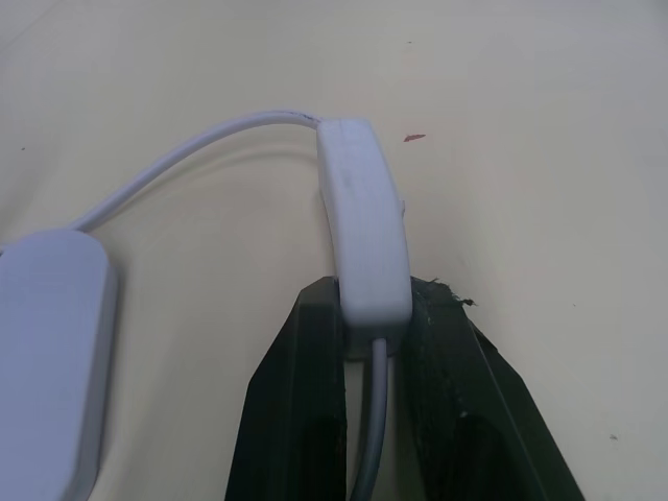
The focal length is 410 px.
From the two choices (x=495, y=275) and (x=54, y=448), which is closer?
(x=54, y=448)

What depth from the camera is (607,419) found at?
3.38 inches

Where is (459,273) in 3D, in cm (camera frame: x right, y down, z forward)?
(3.3, 0.6, 10.8)

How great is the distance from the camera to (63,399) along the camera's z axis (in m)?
0.09

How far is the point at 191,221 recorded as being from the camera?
12.8 centimetres

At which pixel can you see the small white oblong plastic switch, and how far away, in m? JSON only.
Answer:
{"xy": [362, 214], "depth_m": 0.087}

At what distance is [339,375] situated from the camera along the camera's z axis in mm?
66

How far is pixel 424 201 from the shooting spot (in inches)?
4.82

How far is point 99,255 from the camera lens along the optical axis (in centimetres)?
11.2

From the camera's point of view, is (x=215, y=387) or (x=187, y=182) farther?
(x=187, y=182)

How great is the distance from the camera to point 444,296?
80mm

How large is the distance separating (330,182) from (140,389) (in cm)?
7.0

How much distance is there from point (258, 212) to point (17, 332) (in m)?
0.07

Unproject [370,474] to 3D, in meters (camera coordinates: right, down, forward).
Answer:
(0.007, 0.041, 0.075)

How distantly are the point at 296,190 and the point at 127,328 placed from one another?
6.2 cm

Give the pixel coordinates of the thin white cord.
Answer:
(174, 159)

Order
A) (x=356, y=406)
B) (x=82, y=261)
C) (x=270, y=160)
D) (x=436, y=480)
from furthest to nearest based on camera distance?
(x=270, y=160)
(x=82, y=261)
(x=356, y=406)
(x=436, y=480)

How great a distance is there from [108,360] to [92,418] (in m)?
0.01

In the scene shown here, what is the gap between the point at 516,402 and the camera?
0.06 meters
